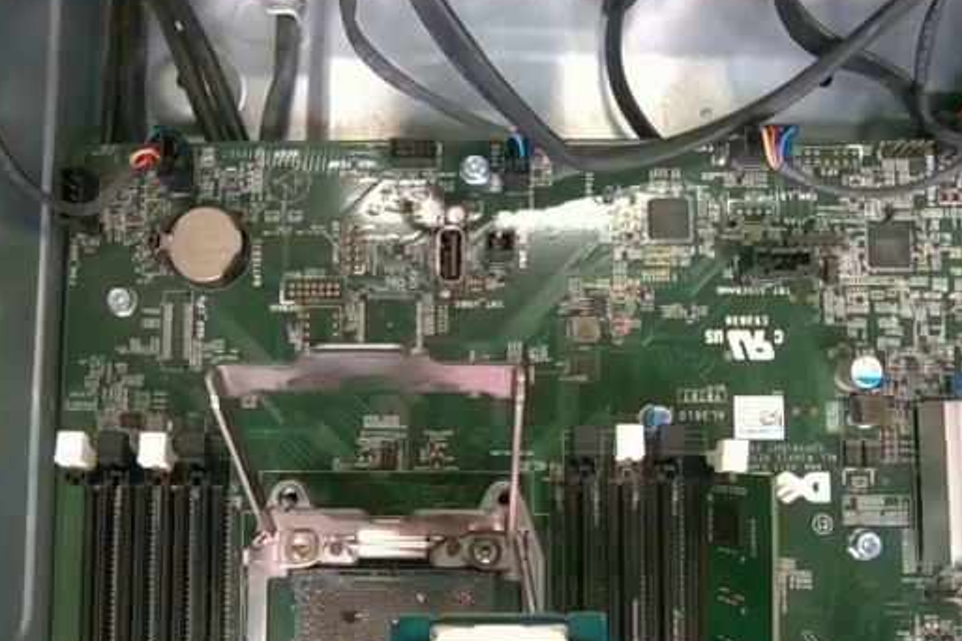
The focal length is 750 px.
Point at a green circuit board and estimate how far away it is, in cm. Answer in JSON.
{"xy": [715, 293], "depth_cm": 19.6}
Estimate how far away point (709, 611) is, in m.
0.18
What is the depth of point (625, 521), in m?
0.19
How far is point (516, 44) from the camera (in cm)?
21.5
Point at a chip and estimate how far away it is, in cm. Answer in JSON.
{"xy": [891, 237], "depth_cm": 19.5}
